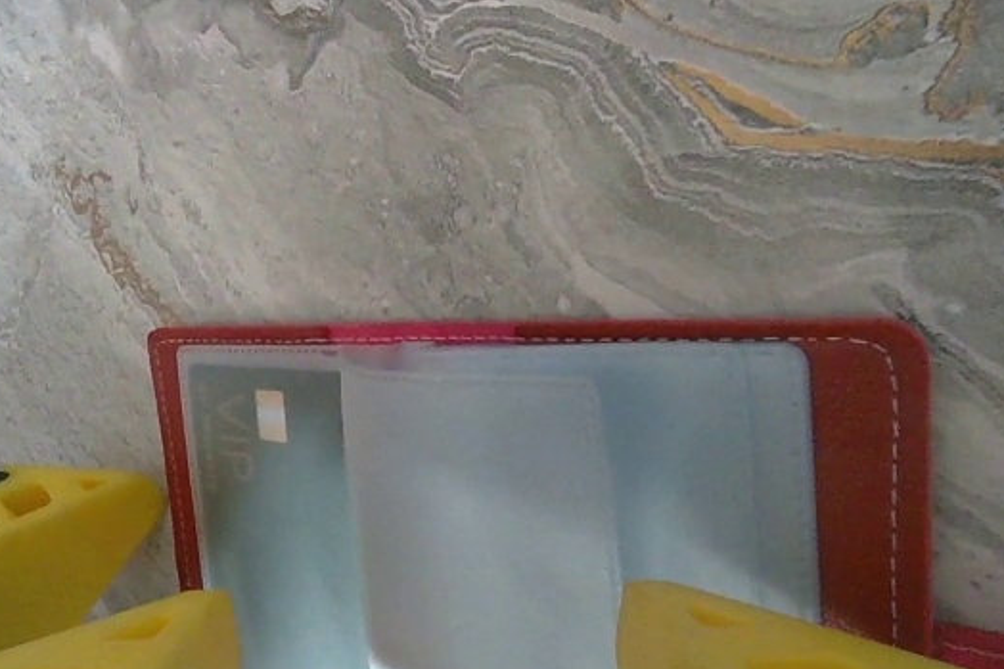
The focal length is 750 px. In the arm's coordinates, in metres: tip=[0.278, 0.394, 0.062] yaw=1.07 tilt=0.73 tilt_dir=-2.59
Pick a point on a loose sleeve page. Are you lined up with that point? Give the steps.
Loose sleeve page: at (476, 568)
Where the gripper would land if lowered straight down: (556, 539)
Error right in the picture ≈ -0.015 m
Error up in the picture ≈ -0.008 m
Picture right, in the arm's axes = (cos(yaw), sin(yaw)) = (cos(1.07), sin(1.07)) = (0.480, 0.877)
Picture up, in the arm's axes = (-sin(yaw), cos(yaw)) = (-0.877, 0.480)
Move = error right · picture right + error up · picture up = -0.015 · (0.480, 0.877) + (-0.008) · (-0.877, 0.480) = (0.000, -0.017) m
New position = tip + move = (0.278, 0.394) + (0.000, -0.017) = (0.278, 0.377) m
Distance to move = √(0.000² + (-0.017)²) = 0.017 m
Lined up (within 0.02 m)? 0.017 < 0.02, so yes
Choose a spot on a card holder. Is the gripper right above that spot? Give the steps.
Card holder: at (859, 453)
Where the gripper would land if lowered straight down: (556, 539)
Error right in the picture ≈ 0.041 m
Error up in the picture ≈ 0.018 m
Picture right, in the arm's axes = (cos(yaw), sin(yaw)) = (cos(1.07), sin(1.07)) = (0.480, 0.877)
Picture up, in the arm's axes = (-sin(yaw), cos(yaw)) = (-0.877, 0.480)
Move = error right · picture right + error up · picture up = 0.041 · (0.480, 0.877) + 0.018 · (-0.877, 0.480) = (0.004, 0.045) m
New position = tip + move = (0.278, 0.394) + (0.004, 0.045) = (0.282, 0.439) m
Distance to move = √(0.004² + 0.045²) = 0.045 m
Lined up (within 0.02 m)? 0.045 ≥ 0.02, so no
